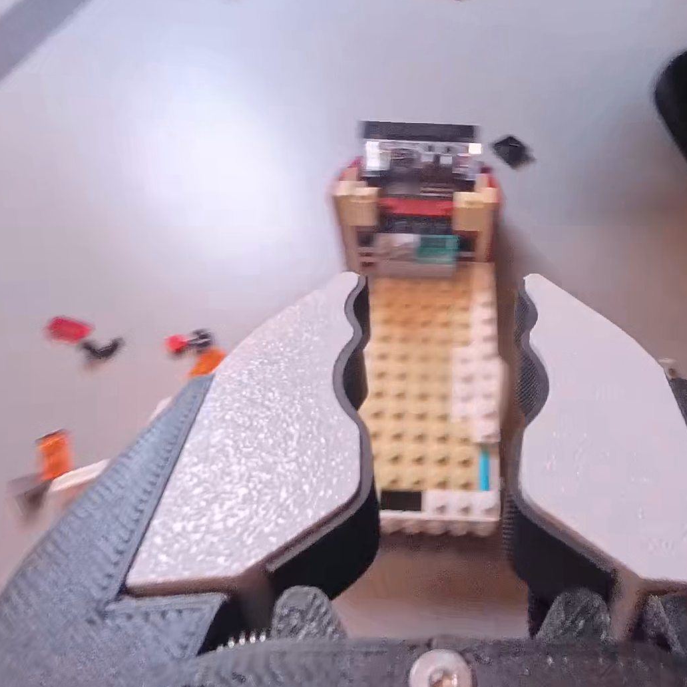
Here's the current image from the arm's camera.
**Need depth of pixel (337, 528) from the camera.**
72 mm from the camera.

**Tell me if pixel (499, 138) is nearer to the camera than 580 mm. (yes/no)**
Yes

**Find the depth of pixel (649, 500).**
Looks like 66 mm.

